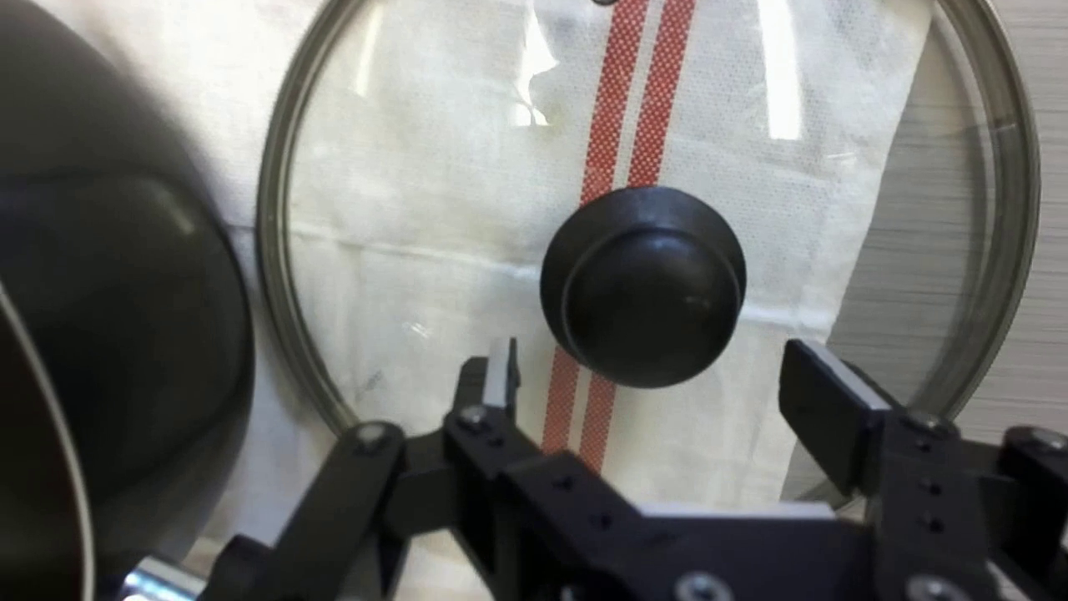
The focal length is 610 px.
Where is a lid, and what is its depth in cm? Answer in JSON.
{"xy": [654, 292], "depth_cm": 15.7}
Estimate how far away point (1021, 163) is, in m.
0.197
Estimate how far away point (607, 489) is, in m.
0.094
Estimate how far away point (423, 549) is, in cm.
24.9
